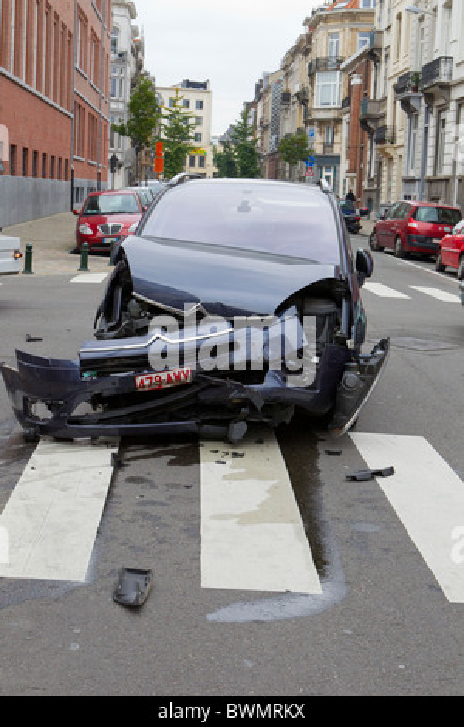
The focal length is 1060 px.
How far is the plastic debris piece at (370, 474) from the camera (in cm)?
618.0
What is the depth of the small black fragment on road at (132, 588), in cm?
422.7
